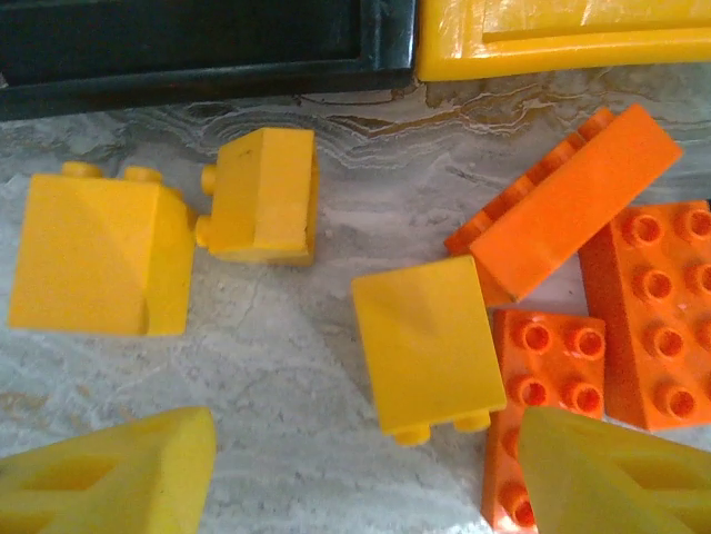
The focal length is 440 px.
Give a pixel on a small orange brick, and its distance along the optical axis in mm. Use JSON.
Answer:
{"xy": [544, 372], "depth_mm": 128}

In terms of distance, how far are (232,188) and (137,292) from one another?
0.036 m

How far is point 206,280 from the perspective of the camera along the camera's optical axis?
13.7 cm

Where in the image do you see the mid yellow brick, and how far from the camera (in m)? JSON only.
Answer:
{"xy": [429, 346], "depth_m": 0.106}

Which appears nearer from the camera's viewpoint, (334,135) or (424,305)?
(424,305)

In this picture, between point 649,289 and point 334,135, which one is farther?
point 334,135

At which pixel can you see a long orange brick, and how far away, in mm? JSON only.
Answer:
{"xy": [571, 194], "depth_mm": 113}

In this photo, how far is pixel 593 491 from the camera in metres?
0.065

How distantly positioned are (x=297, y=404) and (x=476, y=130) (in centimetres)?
10.7

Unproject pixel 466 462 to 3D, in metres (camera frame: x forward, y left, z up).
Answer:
(0.134, -0.032, -0.060)

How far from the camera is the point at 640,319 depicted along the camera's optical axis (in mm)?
122

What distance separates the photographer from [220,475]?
130 millimetres

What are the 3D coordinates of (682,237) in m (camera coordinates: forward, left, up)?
(0.125, -0.094, 0.009)

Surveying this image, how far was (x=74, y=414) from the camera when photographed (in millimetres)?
130

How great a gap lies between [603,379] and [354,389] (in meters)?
0.077

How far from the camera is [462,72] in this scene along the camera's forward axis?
0.118 meters

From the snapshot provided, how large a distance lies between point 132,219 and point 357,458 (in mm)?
93

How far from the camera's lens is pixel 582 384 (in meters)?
0.124

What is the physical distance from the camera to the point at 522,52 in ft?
0.378
